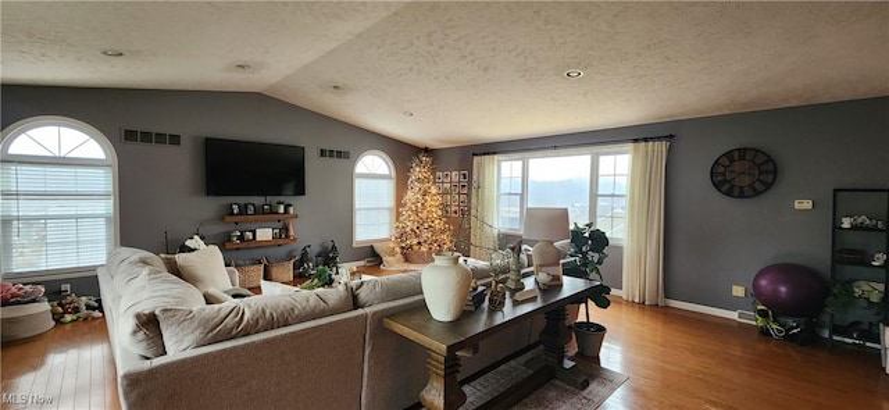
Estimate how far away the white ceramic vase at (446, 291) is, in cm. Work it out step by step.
Edges: (446, 251), (446, 322)
Physical span ~ 35.4 cm
Span in pixels = 322 - 251 = 71 px
Focal length ~ 370 px
Distance = focal length * physical span / span in pixels = 370 * 35.4 / 71 = 184.5 cm
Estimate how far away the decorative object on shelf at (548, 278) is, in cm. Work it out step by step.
Edges: (534, 276), (562, 276)
Physical span ~ 19.9 cm
Span in pixels = 562 - 534 = 28 px
Distance = focal length * physical span / span in pixels = 370 * 19.9 / 28 = 263.0 cm
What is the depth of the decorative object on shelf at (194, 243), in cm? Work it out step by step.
Edges: (178, 252), (206, 244)
Physical span ~ 37.7 cm
Span in pixels = sqrt((206 - 178)**2 + (252 - 244)**2) = 29 px
Distance = focal length * physical span / span in pixels = 370 * 37.7 / 29 = 481.0 cm
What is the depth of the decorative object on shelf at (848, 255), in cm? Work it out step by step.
Edges: (835, 255), (865, 257)
Physical span ~ 26.9 cm
Span in pixels = sqrt((865 - 835)**2 + (257 - 255)**2) = 30 px
Distance = focal length * physical span / span in pixels = 370 * 26.9 / 30 = 331.8 cm
